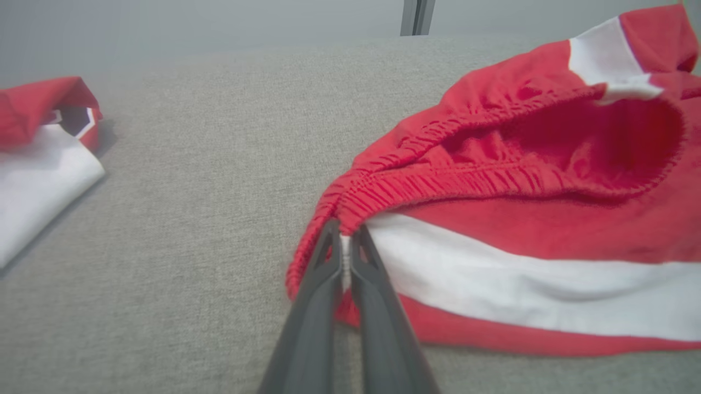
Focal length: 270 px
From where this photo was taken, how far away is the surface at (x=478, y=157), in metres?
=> The camera is 0.126 metres from the surface at (x=478, y=157).
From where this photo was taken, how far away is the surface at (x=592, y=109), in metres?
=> The camera is 0.126 metres from the surface at (x=592, y=109).
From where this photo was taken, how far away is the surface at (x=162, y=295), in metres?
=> The camera is 0.109 metres from the surface at (x=162, y=295).
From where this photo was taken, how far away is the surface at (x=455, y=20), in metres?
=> The camera is 0.570 metres from the surface at (x=455, y=20).
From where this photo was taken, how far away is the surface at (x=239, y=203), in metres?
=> The camera is 0.138 metres from the surface at (x=239, y=203).
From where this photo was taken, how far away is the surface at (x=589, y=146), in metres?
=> The camera is 0.128 metres from the surface at (x=589, y=146).
